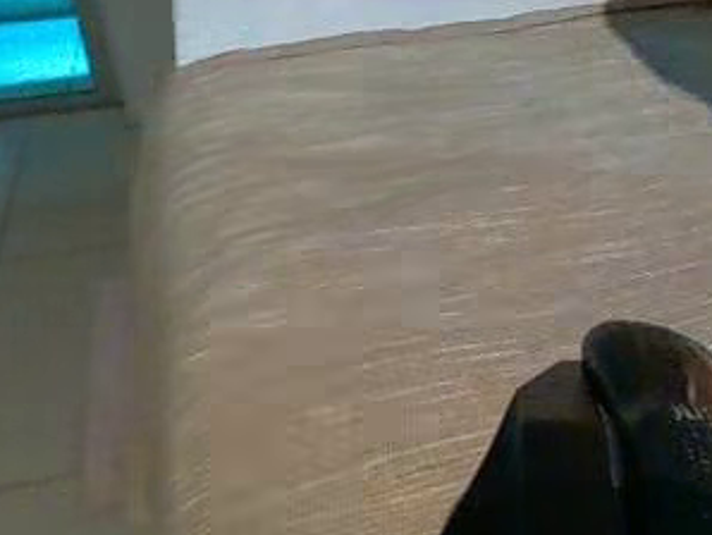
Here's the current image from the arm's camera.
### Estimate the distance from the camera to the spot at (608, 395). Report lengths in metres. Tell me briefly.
The spot at (608, 395) sits about 0.083 m away.

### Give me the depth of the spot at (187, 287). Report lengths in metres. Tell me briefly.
Close to 0.180 m.

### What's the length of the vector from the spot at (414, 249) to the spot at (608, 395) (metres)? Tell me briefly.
roughly 0.096 m

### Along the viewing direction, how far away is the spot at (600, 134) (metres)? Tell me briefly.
It's about 0.209 m away.

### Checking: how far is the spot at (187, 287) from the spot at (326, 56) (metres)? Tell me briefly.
Roughly 0.103 m in a straight line.

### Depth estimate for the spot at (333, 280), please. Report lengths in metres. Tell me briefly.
Depth: 0.172 m.

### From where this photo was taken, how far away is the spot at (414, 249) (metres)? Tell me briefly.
The camera is 0.178 m from the spot at (414, 249).

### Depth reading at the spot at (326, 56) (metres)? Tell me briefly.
0.262 m or so.

